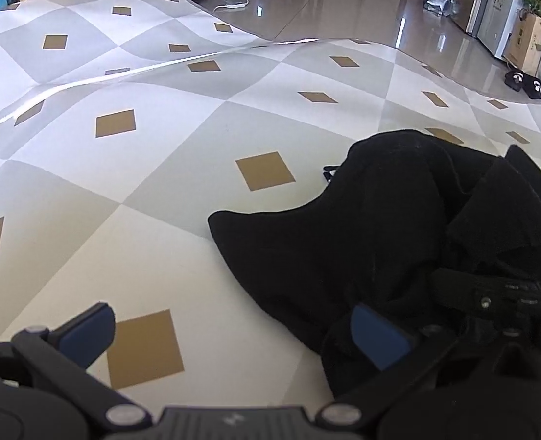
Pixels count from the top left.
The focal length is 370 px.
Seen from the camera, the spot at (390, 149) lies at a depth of 218 millimetres.
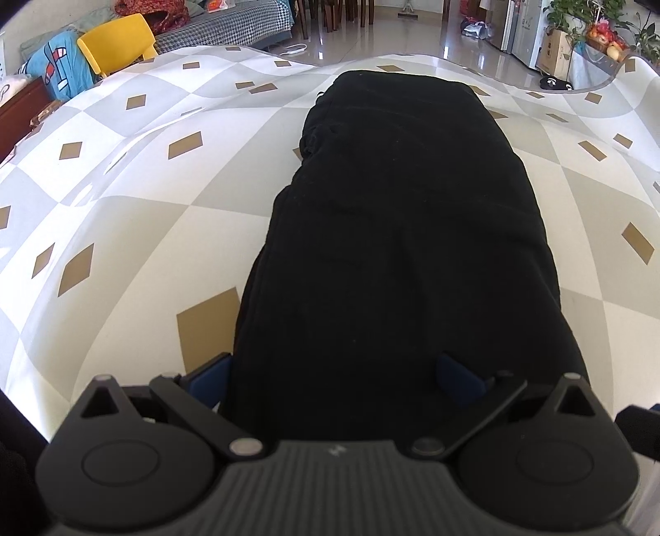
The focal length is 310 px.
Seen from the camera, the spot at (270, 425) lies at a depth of 124 millimetres.
